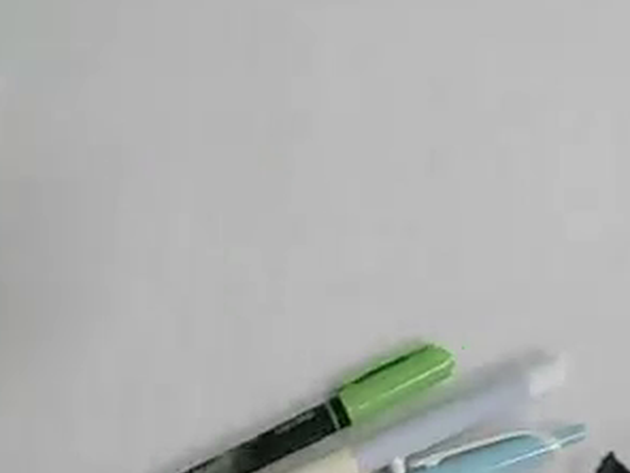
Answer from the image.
Find the depth of the pale blue pen seen at (462, 469). Answer in cm. Use a full sentence.
Answer:
The pale blue pen seen at (462, 469) sits 31.7 centimeters from the camera.
Estimate the camera's range to point (122, 37). Answer in cm. Use a full sentence.
Answer:
From the viewpoint of this photo, point (122, 37) is 38.9 centimeters away.
depth check: point (350, 120) vs the black barrel seen at (288, 435), which is farther
Use a full sentence.
Answer:
Of point (350, 120) and the black barrel seen at (288, 435), the more distant from the viewpoint is point (350, 120).
how far apart point (418, 43) and the black barrel seen at (288, 435)
Answer in cm. Use a full sentence.
Answer:
As the crow flies, point (418, 43) to the black barrel seen at (288, 435) is 16.4 centimeters.
Distance of the white pen seen at (486, 401) from the lens in cm? Use a full sentence.
Answer:
The camera is separated from the white pen seen at (486, 401) by 32.4 centimeters.
What's the distance between the white pen seen at (486, 401) and the pale blue pen seen at (462, 469) in cm? Use a full sentence.
Answer:
The actual distance between the white pen seen at (486, 401) and the pale blue pen seen at (462, 469) is close to 2.4 centimeters.
Please determine whether point (386, 452) is closer to the camera than point (418, 43).
Answer:
Yes.
